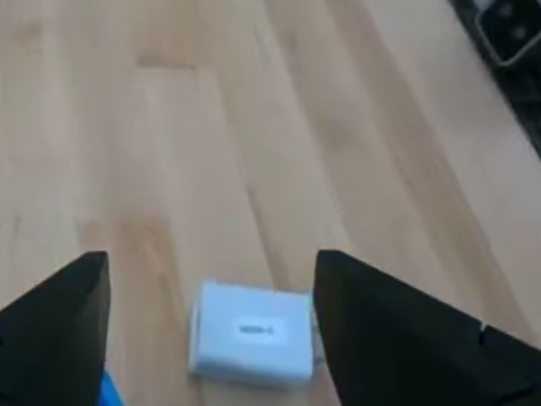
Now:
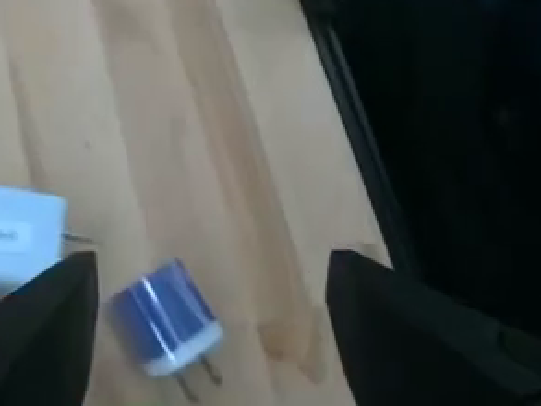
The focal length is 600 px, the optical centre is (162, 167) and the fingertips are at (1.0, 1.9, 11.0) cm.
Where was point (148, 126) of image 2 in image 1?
[371, 224]
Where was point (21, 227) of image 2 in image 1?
[276, 323]
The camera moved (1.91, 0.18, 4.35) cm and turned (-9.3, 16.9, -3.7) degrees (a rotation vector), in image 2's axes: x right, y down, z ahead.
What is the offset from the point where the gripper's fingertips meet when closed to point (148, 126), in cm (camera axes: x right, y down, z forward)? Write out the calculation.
Match in image 1: (371, 224)
Lens distortion: small
With the camera's turn undone = (371, 224) rotated by (9.3, -16.9, 3.7) degrees = (185, 132)
Parallax in x = 185 - 148 = 37 px
Pixels from centre = 185 - 162 = 23 px
Depth = (focal length * move right - pixels from centre * move ahead) / parallax = (600 * 1.91 - 23 * 4.35) / 37 = (1146 - 100.05) / 37 = 1045.95 / 37 = 28.3 cm
Right of the camera = (x - centre x) * depth / focal length = (148 - 162) * 28.3 / 600 = -0.7 cm
Down from the camera = (y - centre y) * depth / focal length = (126 - 167) * 28.3 / 600 = -1.9 cm
From the fingertips = (right, down, depth) - fingertips = (-0.7, -1.9, 28.3) - (1.0, 1.9, 11.0) = (-1.7, -3.8, 17.3) cm
Between the fingers? no
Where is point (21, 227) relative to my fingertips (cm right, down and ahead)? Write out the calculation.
Match in image 1: (276, 323)
Lens distortion: small
With the camera's turn undone = (276, 323) rotated by (9.3, -16.9, 3.7) degrees = (90, 222)
Parallax in x = 90 - 21 = 69 px
Pixels from centre = 90 - 162 = -72 px
Depth = (focal length * move right - pixels from centre * move ahead) / parallax = (600 * 1.91 - (-72) * 4.35) / 69 = (1146 - (-313.2)) / 69 = 1459.2 / 69 = 21.1 cm
Right of the camera = (x - centre x) * depth / focal length = (21 - 162) * 21.1 / 600 = -5.0 cm
Down from the camera = (y - centre y) * depth / focal length = (227 - 167) * 21.1 / 600 = 2.1 cm
From the fingertips = (right, down, depth) - fingertips = (-5.0, 2.1, 21.1) - (1.0, 1.9, 11.0) = (-6.0, 0.2, 10.1) cm
Between the fingers? no
